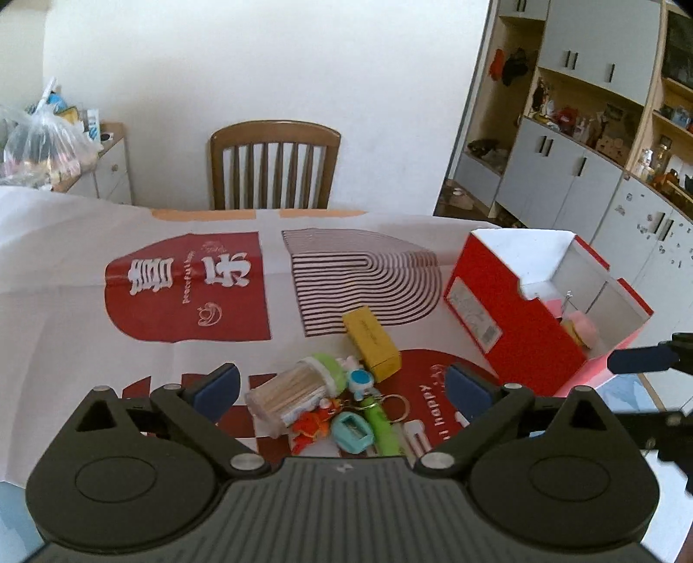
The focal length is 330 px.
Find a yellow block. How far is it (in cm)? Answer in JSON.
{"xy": [374, 343], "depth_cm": 31.1}
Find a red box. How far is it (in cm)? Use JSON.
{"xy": [511, 280], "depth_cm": 31.5}
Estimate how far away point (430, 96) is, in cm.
108.0
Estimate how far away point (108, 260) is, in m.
0.36
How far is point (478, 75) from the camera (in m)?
2.31
